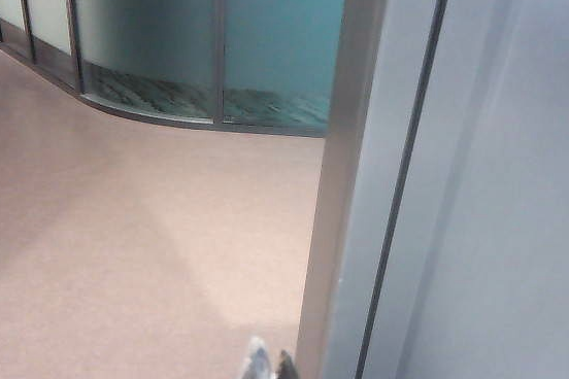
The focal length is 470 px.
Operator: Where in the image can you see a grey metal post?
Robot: (x=336, y=193)
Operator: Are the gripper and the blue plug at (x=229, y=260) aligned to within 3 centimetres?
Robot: not visible
